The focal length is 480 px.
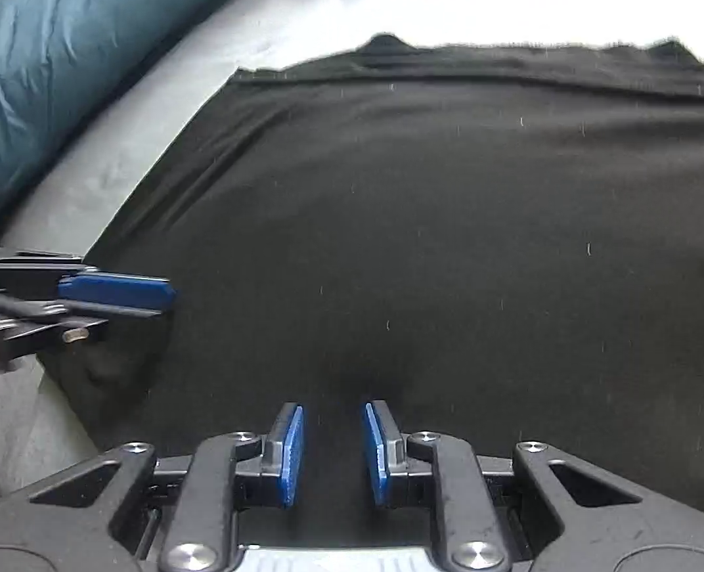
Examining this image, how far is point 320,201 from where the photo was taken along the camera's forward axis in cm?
24.2

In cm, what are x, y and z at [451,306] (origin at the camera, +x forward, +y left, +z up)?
(18.4, -3.8, -0.8)

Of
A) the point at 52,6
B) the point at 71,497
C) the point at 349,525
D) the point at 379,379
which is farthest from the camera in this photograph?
the point at 52,6

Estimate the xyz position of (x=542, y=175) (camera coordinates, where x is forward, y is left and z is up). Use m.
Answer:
(0.197, -0.082, 0.048)

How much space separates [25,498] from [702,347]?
180 mm

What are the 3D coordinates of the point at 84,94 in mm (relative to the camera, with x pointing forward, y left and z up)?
(512, 331, 241)

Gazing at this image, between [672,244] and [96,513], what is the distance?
187mm

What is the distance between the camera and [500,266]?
0.603ft

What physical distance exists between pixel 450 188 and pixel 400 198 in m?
0.024

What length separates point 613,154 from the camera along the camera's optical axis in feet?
0.605

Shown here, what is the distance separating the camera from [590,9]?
0.853ft

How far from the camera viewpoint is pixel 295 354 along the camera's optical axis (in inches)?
7.84

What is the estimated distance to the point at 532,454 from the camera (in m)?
0.087

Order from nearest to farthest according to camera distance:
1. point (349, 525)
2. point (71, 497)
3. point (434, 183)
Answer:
point (71, 497), point (349, 525), point (434, 183)

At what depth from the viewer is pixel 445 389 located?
0.169 metres

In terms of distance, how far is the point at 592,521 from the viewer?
0.192 ft

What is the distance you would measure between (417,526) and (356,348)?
75mm

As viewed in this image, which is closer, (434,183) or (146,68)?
(434,183)

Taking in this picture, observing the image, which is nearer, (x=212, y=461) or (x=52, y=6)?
(x=212, y=461)

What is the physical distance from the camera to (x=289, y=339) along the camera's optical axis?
0.678ft

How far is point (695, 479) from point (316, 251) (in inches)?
7.14

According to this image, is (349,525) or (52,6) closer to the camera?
(349,525)

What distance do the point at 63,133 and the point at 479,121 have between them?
52.5 centimetres
